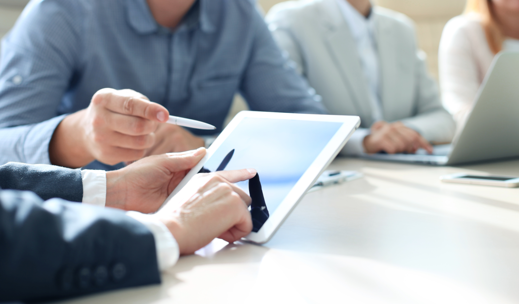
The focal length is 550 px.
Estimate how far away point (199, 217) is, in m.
0.632
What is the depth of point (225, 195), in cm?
66.2
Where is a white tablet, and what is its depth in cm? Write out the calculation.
Location: (276, 159)
Opposite edges: (165, 201), (357, 117)
Span in pixels = √((357 - 165)² + (201 - 117)²) = 210 px
Physical span ≈ 28.4 cm
Distance = focal length · physical span / span in pixels = 550 · 28.4 / 210 = 74.4 cm
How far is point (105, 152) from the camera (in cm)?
93.0
